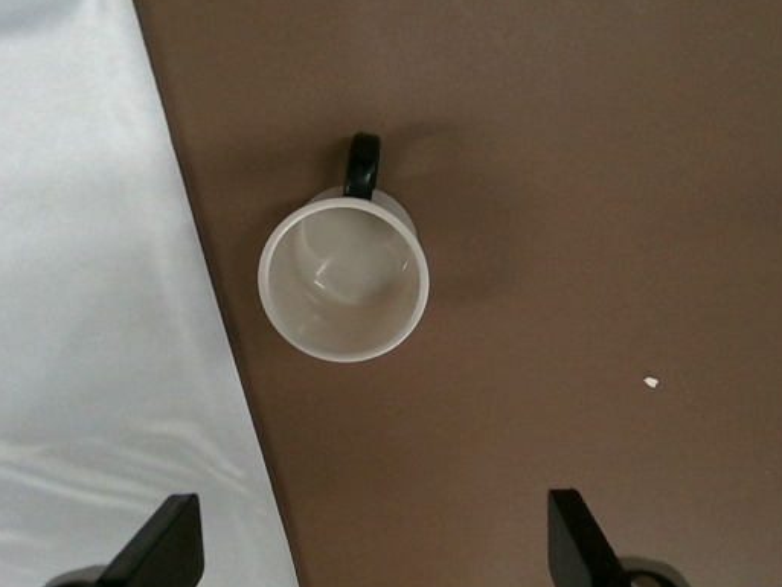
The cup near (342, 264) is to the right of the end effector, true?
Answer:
No
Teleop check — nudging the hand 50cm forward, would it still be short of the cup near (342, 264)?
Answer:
No
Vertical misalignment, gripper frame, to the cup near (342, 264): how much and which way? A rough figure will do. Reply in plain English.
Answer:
Roughly 5cm up.
